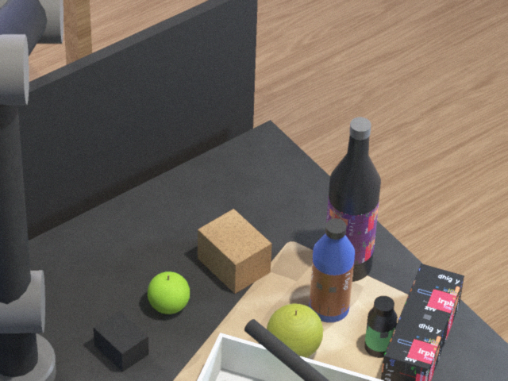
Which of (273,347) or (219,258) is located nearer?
(273,347)

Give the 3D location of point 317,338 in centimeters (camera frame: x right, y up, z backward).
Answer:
(9.2, -21.6, -266.9)

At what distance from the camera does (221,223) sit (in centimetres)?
280.4

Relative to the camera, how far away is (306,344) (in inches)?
104.72

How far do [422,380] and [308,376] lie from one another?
0.213 m

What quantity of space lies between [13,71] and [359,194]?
63.3 centimetres

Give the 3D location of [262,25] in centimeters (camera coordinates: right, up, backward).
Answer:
(2.0, 40.2, -446.5)

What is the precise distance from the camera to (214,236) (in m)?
2.784

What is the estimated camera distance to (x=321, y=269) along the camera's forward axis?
2.682m

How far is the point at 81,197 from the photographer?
2977 millimetres

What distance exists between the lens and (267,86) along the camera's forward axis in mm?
4313

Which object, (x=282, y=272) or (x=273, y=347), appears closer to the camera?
(x=273, y=347)

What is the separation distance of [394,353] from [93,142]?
2.029 ft

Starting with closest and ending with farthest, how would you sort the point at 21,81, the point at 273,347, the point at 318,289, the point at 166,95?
the point at 21,81 → the point at 273,347 → the point at 318,289 → the point at 166,95

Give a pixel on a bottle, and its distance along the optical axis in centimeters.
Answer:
(332, 273), 267.9 centimeters

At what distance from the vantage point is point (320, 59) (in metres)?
4.384

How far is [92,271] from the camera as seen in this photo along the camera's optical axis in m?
2.820

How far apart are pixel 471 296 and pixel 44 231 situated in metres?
1.220
